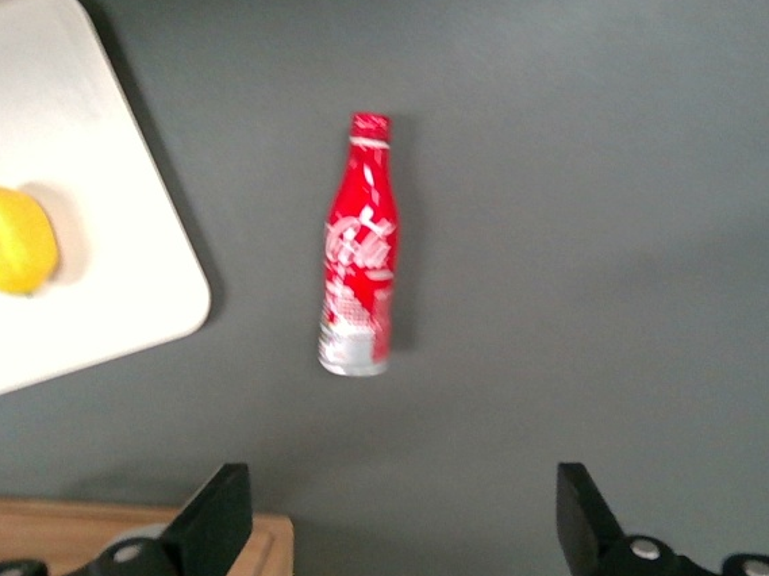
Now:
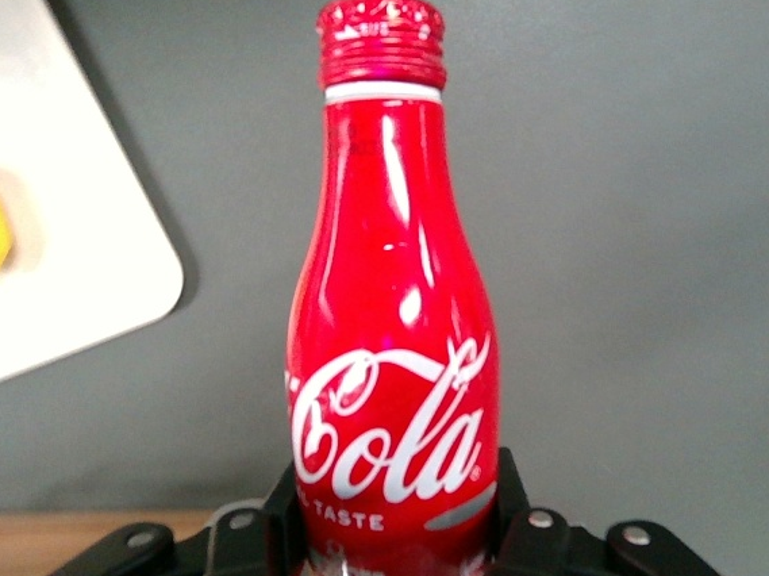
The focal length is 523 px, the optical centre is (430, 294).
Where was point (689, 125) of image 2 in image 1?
[704, 177]
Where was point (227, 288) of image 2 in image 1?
[250, 309]
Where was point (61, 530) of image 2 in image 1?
[88, 520]
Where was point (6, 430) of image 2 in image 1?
[43, 425]
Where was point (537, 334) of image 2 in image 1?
[541, 369]
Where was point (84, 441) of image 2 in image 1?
[112, 440]
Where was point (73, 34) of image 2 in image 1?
[123, 69]
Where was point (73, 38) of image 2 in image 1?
[122, 73]
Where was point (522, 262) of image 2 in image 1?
[531, 301]
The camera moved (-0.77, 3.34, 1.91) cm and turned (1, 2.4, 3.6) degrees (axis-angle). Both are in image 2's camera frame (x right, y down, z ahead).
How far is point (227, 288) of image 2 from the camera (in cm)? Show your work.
Match in image 1: (250, 309)
Lens distortion: small
Without the rotation = (250, 309) rotated by (-1, -2.4, -3.6) degrees = (227, 331)
Disparity in y = 331 - 288 = 43 px
Pixels from centre = 331 - 294 = 37 px
Depth = (focal length × move down - pixels from centre × move ahead) / disparity = (523 × 3.34 - 37 × 1.91) / 43 = (1746.82 - 70.67) / 43 = 1676.15 / 43 = 39.0 cm
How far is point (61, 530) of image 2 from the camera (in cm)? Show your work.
Match in image 1: (88, 520)
Lens distortion: small
Without the rotation = (88, 520) rotated by (-1, -2.4, -3.6) degrees = (69, 560)
Disparity in y = 560 - 530 = 30 px
Pixels from centre = 560 - 294 = 266 px
Depth = (focal length × move down - pixels from centre × move ahead) / disparity = (523 × 3.34 - 266 × 1.91) / 30 = (1746.82 - 508.06) / 30 = 1238.76 / 30 = 41.3 cm
